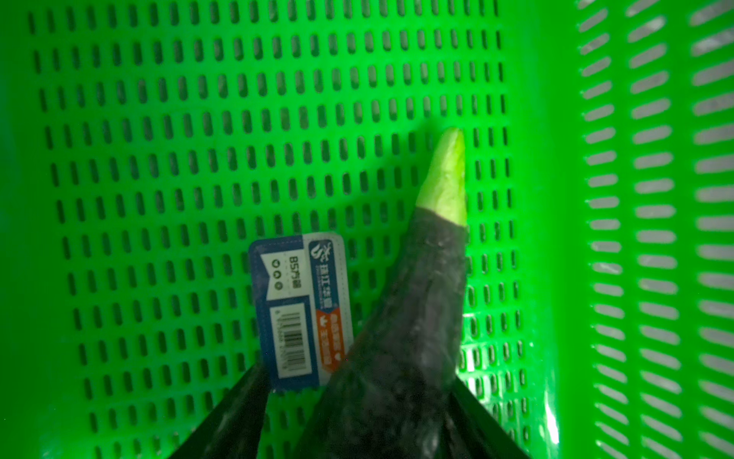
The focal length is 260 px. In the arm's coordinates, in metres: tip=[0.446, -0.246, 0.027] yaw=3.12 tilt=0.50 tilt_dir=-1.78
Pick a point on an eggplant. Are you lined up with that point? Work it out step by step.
Eggplant: pixel (401, 376)
Going straight down, the gripper lands at: (354, 375)
Gap right in the picture: about 0.012 m
Gap up in the picture: about 0.010 m
Picture right, in the arm's axes = (cos(yaw), sin(yaw)) = (cos(3.12), sin(3.12)) = (-1.000, 0.022)
Picture up, in the arm's axes = (-sin(yaw), cos(yaw)) = (-0.022, -1.000)
Move = gap right * picture right + gap up * picture up = 0.012 * (-1.000, 0.022) + 0.010 * (-0.022, -1.000) = (-0.012, -0.010) m
Goal = tip + move = (0.446, -0.246) + (-0.012, -0.010) = (0.434, -0.256) m
Distance to move = sqrt((-0.012)^2 + (-0.010)^2) = 0.016 m
Lined up (within 0.02 m)? 0.016 < 0.02, so yes
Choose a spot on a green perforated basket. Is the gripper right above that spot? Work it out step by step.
Green perforated basket: pixel (202, 126)
Going straight down, the gripper lands at: (354, 375)
Gap right in the picture: about -0.061 m
Gap up in the picture: about 0.092 m
Picture right, in the arm's axes = (cos(yaw), sin(yaw)) = (cos(3.12), sin(3.12)) = (-1.000, 0.022)
Picture up, in the arm's axes = (-sin(yaw), cos(yaw)) = (-0.022, -1.000)
Move = gap right * picture right + gap up * picture up = -0.061 * (-1.000, 0.022) + 0.092 * (-0.022, -1.000) = (0.059, -0.093) m
Goal = tip + move = (0.446, -0.246) + (0.059, -0.093) = (0.505, -0.339) m
Distance to move = sqrt(0.059^2 + (-0.093)^2) = 0.110 m
Lined up (within 0.02 m)? 0.110 >= 0.02, so no
